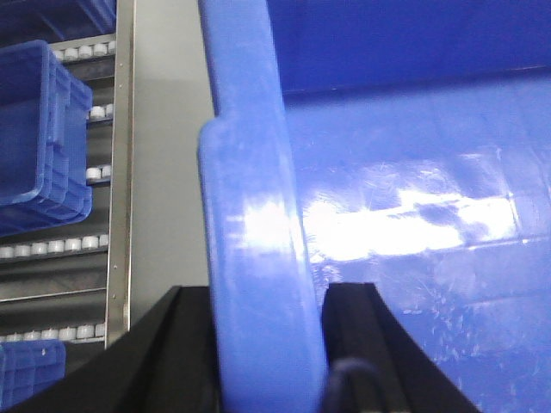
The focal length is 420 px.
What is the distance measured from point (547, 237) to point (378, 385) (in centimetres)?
23.6

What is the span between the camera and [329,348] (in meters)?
0.089

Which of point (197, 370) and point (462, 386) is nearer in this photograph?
point (197, 370)

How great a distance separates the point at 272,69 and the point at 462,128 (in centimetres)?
22.5

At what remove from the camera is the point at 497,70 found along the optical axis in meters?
0.299

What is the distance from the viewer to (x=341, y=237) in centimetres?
27.6

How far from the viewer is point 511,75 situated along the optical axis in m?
0.305

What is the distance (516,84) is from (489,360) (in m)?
0.190

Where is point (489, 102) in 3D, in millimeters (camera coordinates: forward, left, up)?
(298, -156, 59)

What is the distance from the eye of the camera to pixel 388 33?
0.262 m

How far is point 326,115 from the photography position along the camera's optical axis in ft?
0.944

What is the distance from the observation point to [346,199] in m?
0.272

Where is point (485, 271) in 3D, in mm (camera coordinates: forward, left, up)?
(264, -135, -52)

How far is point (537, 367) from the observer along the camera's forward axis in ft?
0.866

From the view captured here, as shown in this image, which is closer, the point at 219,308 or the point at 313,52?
the point at 219,308

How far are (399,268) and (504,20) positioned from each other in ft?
0.583

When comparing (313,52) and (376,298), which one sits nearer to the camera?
(376,298)
